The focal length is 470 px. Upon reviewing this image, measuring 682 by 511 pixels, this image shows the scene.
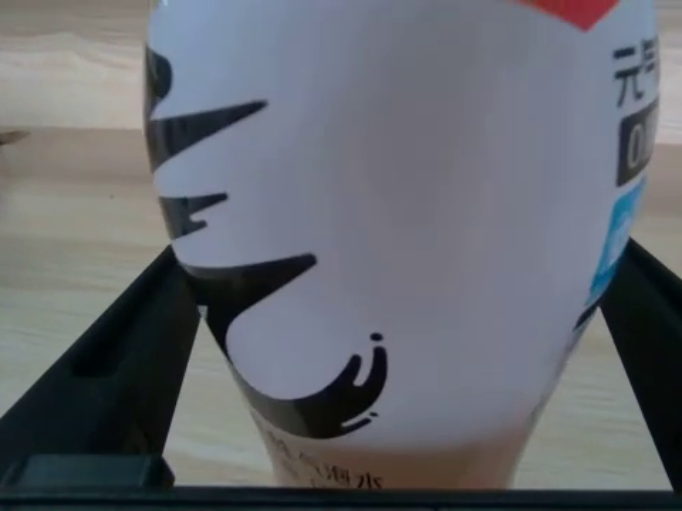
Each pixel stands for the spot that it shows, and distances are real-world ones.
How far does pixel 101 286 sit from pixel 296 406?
0.279 m

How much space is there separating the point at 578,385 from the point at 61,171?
0.487m

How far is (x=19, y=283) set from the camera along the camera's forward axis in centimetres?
32.0

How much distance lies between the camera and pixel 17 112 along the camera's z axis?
58.3cm

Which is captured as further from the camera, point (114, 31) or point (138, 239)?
point (114, 31)

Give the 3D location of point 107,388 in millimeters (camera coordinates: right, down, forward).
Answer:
(-36, 21, 74)

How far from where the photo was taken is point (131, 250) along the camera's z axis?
0.340 metres

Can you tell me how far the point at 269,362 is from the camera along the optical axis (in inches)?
2.59

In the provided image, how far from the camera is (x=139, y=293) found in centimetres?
9.4

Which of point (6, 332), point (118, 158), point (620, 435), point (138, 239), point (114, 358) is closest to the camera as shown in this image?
point (114, 358)

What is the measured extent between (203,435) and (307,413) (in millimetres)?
157

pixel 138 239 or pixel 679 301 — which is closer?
pixel 679 301

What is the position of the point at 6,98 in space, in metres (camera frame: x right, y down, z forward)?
(-0.397, -0.187, 0.575)

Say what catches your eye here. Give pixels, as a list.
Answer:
- bottle (398,185)

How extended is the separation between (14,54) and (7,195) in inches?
8.17

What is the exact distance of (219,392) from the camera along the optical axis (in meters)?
0.224

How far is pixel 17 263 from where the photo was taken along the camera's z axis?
0.340m

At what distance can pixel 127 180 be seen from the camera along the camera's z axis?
0.441 metres
